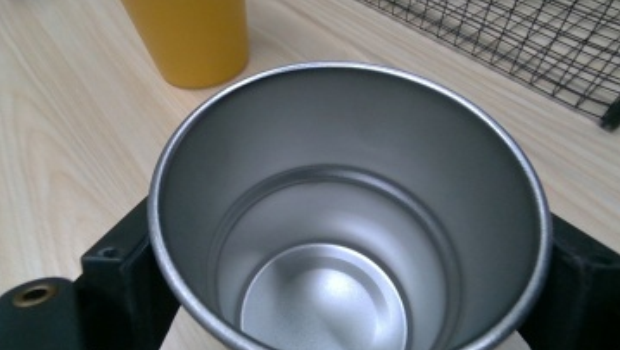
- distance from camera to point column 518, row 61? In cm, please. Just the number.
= 23.8
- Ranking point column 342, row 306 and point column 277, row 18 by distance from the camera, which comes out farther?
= point column 277, row 18
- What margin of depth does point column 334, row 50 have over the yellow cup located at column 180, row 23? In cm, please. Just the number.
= 5.9
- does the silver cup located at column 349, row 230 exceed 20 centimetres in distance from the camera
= No.
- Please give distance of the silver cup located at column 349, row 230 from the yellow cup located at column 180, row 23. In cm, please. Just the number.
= 14.0
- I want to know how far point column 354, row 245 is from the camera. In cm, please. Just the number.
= 12.8
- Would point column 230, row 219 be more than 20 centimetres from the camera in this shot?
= No.
